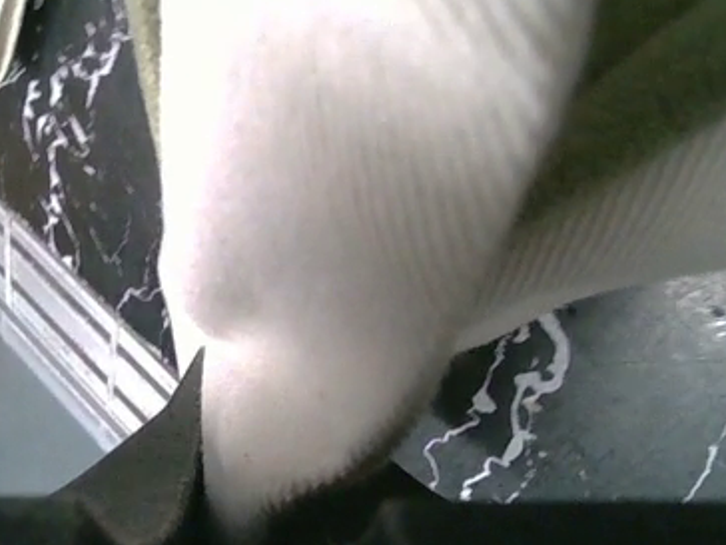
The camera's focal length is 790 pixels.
How far apart are pixel <360, 372> and pixel <46, 172> in real space, point to point in centimeters?
About 30.9 cm
How far apart are pixel <16, 430> and pixel <46, 462> in real space, point to point in centimeters?
About 3.3 cm
How far apart are pixel <657, 374> and pixel <697, 350> in real space, point to point in centimeters?
About 1.2 cm
Estimate depth: pixel <651, 464>. Report lengths in centimeters.
About 21.3 cm
Looking at this photo, what's the depth of pixel <46, 172> in centimeters?
About 34.5 cm
I wonder if pixel <697, 350> is further away from the camera than pixel <360, 372>. Yes or no?
Yes
Is pixel <657, 374> nearer to the point the photo was taken from than pixel <16, 430>? Yes or no?
Yes
the depth at pixel <46, 462> in centimeters?
About 47.1 cm
